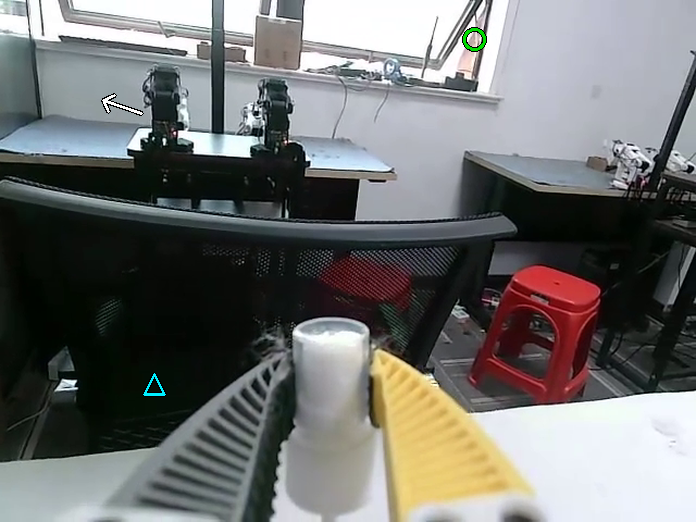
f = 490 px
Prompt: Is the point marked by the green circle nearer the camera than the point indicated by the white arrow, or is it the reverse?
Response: The point indicated by the white arrow

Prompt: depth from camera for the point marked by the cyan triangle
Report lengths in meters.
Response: 0.54 meters

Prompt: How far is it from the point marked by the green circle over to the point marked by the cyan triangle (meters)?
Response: 1.75 meters

